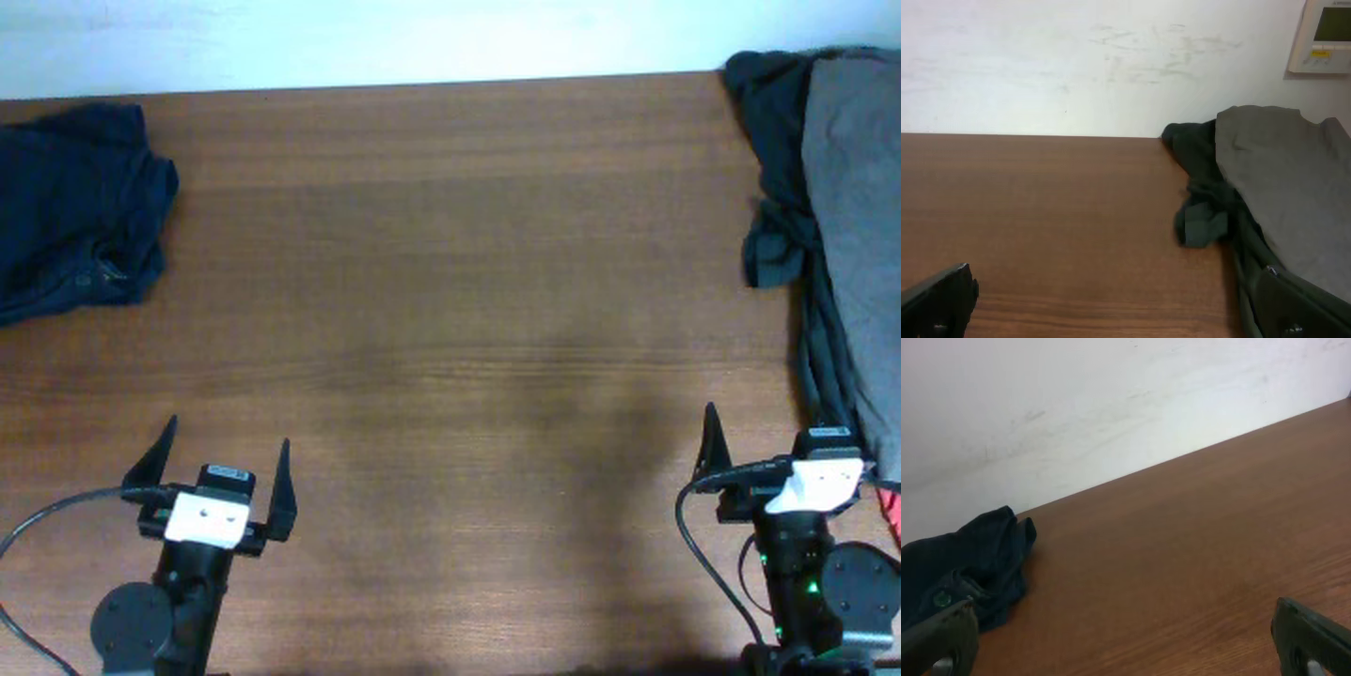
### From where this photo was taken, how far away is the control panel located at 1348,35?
53.6 centimetres

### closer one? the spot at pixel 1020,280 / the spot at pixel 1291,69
the spot at pixel 1020,280

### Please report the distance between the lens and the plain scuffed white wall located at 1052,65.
55.6 centimetres

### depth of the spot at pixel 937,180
46.2 centimetres

